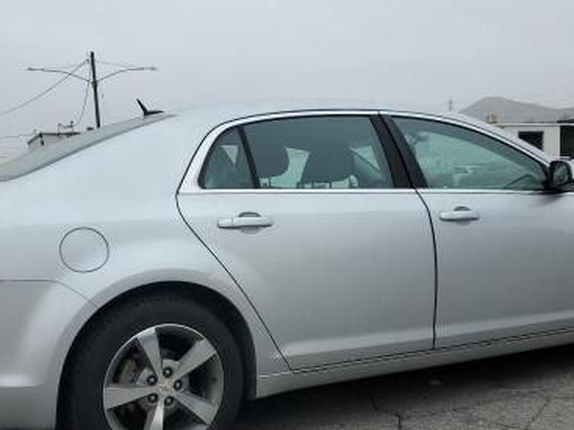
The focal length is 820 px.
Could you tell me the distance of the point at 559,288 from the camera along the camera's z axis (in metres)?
4.30

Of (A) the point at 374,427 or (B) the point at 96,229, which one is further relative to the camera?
(A) the point at 374,427

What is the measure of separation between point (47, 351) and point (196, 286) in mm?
642

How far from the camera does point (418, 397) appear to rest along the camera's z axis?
4.23 meters

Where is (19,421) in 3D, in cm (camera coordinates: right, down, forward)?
(-99, 77, 296)

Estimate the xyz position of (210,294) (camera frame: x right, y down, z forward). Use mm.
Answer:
(-314, 326, 3321)

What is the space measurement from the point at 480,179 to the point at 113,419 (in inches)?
87.6

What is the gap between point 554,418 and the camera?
3854 mm

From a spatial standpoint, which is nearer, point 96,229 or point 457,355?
point 96,229

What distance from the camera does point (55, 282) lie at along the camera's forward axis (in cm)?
298

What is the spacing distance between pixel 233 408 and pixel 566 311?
201 cm

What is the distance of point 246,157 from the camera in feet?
11.8

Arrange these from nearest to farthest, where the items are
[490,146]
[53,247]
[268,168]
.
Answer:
[53,247] → [268,168] → [490,146]

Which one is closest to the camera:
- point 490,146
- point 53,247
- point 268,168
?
point 53,247

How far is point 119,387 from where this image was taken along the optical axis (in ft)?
10.1

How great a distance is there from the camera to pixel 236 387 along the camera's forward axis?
3323mm

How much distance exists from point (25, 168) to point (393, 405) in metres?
2.12

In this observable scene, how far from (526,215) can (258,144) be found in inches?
58.5

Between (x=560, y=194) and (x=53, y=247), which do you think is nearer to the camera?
(x=53, y=247)

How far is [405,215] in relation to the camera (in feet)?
12.5

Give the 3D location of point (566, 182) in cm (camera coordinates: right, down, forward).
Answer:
(145, -17, 433)

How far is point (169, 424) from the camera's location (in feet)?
10.6

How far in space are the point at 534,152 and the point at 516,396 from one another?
1.29 m
